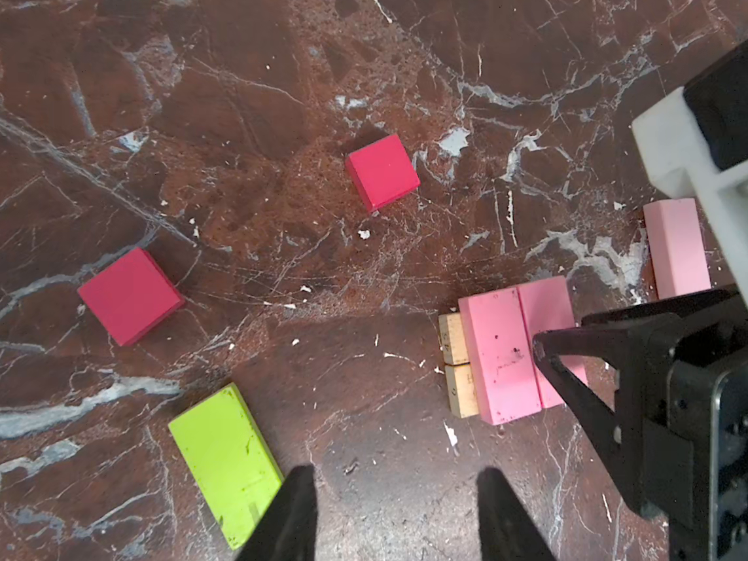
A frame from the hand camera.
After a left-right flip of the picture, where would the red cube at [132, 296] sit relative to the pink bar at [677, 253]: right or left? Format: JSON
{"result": "right"}
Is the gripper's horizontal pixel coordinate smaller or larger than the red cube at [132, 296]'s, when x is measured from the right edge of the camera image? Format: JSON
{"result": "smaller"}
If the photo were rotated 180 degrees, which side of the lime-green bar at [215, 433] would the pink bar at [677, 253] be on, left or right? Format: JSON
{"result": "left"}
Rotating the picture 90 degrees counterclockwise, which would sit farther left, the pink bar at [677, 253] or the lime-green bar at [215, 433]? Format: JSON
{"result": "the pink bar"}
